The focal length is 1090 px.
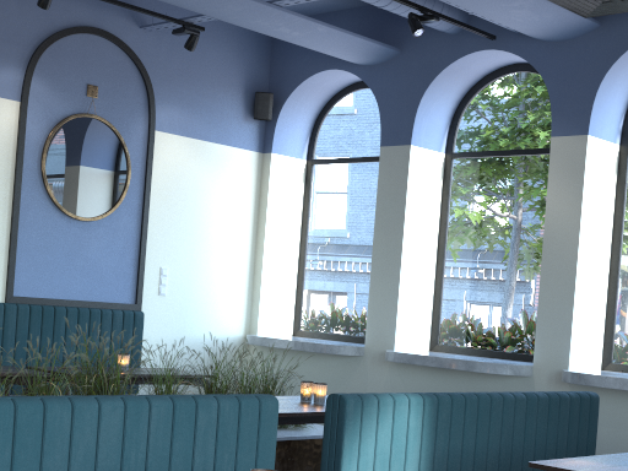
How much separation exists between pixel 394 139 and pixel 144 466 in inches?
224

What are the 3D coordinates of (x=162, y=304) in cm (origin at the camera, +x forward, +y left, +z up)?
(930, 130, -60)

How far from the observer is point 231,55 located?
9.85m

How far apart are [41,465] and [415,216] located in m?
5.89

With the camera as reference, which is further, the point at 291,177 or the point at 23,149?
the point at 291,177

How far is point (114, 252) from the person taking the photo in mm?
8919

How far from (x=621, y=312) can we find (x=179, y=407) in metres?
5.02

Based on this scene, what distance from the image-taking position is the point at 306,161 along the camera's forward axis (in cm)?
1042

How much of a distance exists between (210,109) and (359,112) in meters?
1.39

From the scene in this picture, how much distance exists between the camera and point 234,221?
9.91 metres

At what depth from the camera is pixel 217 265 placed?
32.0ft

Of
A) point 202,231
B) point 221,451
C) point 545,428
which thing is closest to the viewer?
point 221,451

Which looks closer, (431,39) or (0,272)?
(0,272)

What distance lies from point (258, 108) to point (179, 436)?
6335mm

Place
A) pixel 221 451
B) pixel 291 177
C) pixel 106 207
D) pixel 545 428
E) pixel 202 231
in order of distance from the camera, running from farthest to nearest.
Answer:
pixel 291 177 → pixel 202 231 → pixel 106 207 → pixel 545 428 → pixel 221 451

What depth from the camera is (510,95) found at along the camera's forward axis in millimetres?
8978

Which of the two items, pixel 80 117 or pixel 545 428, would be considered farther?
pixel 80 117

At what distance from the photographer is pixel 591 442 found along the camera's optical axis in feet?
20.1

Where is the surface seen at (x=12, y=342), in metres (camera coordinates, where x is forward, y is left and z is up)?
(8.14, 2.28, -0.81)

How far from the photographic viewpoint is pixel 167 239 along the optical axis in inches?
367

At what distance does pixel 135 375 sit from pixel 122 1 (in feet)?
9.50

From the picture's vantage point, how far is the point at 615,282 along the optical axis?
26.8 feet

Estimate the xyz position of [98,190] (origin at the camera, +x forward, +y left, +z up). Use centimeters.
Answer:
(879, 174, 36)
